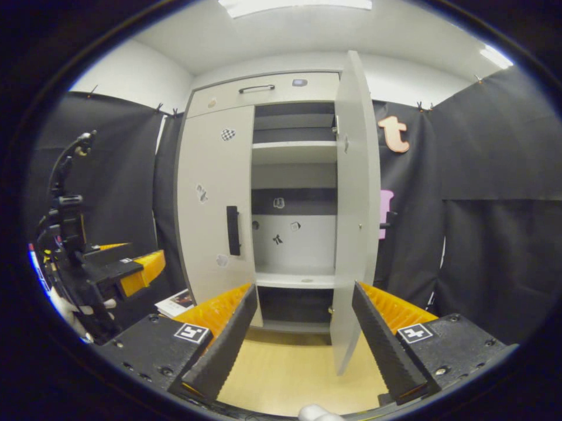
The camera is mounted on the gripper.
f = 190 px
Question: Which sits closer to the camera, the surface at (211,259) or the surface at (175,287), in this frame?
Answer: surface at (211,259)

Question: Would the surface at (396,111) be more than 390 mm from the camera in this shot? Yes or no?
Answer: Yes.

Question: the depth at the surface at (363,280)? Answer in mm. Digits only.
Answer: 221

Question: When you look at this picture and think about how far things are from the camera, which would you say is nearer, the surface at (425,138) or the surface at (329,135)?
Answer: surface at (329,135)

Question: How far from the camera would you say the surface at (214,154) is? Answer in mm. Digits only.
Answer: 503

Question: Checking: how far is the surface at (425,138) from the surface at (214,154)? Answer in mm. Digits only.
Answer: 1211

